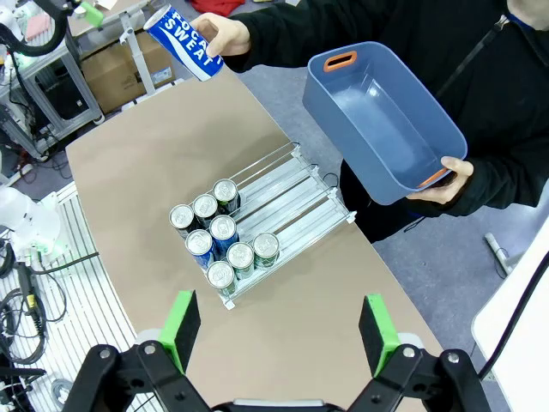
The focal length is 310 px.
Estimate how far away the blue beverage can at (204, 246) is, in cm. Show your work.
Physical span: about 4.6 cm
Endpoints: (192, 255), (212, 241)
Apparent span = sqrt((212 - 192)^2 + (255 - 241)^2) = 24 px
Depth = focal length * physical span / apparent span = 310 * 4.6 / 24 = 59.4 cm
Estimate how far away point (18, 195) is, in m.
0.65
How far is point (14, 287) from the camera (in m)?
0.76
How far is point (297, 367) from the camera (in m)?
0.63
